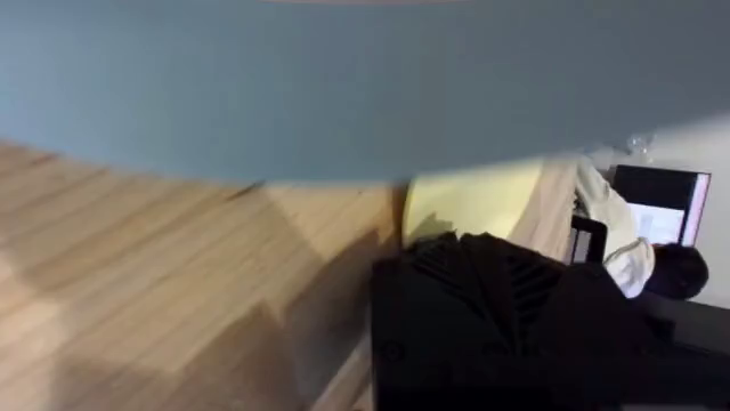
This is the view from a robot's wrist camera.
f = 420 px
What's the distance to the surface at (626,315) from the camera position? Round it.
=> The camera is 14 centimeters from the surface at (626,315).
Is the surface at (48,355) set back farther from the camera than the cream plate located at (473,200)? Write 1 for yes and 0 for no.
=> 0
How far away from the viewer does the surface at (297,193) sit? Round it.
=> I'd say 12 centimeters.
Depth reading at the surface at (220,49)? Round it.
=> Around 9 centimeters.
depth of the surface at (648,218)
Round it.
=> Its depth is about 191 centimeters.
